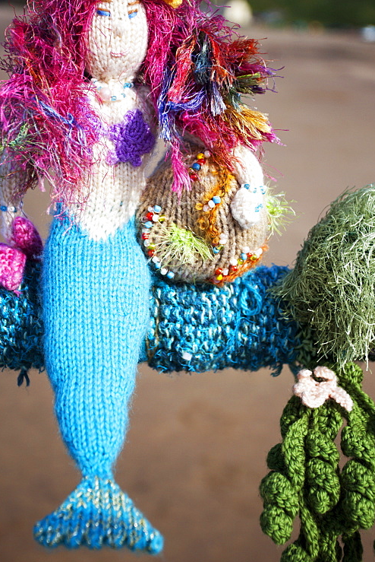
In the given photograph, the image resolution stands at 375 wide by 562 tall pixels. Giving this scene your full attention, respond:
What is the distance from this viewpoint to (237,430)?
100 inches

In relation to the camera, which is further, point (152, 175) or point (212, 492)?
point (212, 492)

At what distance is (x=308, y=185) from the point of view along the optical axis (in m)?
4.86

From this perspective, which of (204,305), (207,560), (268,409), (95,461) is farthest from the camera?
(268,409)

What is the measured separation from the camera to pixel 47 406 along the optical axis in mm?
2699

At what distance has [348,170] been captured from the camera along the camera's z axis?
512cm

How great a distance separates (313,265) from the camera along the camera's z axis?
0.49m

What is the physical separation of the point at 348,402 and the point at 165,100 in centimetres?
30

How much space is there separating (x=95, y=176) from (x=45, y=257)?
0.27 feet

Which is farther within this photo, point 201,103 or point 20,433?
point 20,433

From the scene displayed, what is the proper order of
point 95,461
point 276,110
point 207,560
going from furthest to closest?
point 276,110
point 207,560
point 95,461

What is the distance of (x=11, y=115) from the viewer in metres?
0.46

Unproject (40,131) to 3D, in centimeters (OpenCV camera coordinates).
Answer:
(-12, -12, 46)

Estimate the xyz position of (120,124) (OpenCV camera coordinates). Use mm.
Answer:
(-58, -136, 487)

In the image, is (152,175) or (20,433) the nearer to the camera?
(152,175)

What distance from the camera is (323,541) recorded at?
18.8 inches

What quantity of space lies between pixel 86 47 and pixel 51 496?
1919mm

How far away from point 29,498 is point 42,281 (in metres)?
1.79

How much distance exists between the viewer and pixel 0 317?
1.74ft

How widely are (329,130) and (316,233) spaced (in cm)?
604

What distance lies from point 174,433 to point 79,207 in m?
2.14

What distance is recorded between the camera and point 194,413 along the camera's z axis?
8.72ft

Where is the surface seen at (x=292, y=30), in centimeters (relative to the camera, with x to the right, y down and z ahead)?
(233, -554, 1240)
